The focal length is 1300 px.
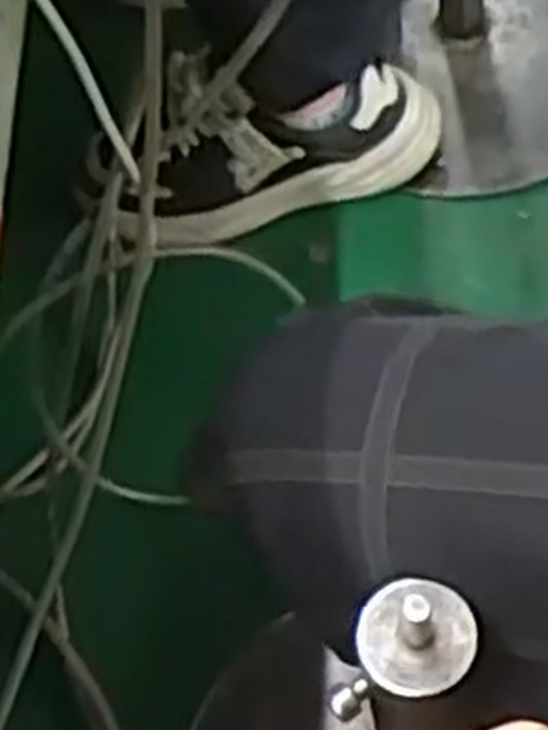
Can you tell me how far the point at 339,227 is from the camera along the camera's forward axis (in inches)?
43.29

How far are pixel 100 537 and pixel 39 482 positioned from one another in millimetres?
105

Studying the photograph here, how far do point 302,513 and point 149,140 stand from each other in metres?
0.451

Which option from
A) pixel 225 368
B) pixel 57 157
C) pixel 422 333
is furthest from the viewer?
pixel 57 157

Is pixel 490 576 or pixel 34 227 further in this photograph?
pixel 34 227

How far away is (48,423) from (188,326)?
0.435ft

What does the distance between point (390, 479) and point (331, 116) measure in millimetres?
652

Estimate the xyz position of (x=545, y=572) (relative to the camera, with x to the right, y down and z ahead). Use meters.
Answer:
(0.086, 0.065, 0.403)

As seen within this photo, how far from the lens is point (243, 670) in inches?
35.69

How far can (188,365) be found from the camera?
40.64 inches

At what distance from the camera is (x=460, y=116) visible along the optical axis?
3.717ft

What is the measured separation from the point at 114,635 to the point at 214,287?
0.970 feet

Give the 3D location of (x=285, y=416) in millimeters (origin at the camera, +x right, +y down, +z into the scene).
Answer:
(4, 18, 457)

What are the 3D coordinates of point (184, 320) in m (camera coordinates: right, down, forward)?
(-0.068, -0.033, 1.027)

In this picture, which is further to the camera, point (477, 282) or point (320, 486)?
point (477, 282)

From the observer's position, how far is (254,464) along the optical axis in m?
0.462

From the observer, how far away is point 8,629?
96.7 cm

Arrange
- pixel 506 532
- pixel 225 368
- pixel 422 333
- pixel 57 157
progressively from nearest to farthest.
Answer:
pixel 506 532 → pixel 422 333 → pixel 225 368 → pixel 57 157

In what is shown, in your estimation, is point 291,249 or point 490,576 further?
point 291,249

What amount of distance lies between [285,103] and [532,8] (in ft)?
1.018

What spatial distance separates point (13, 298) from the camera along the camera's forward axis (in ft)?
3.786

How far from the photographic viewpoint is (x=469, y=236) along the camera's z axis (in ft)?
3.629

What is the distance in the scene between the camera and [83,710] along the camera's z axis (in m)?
0.949
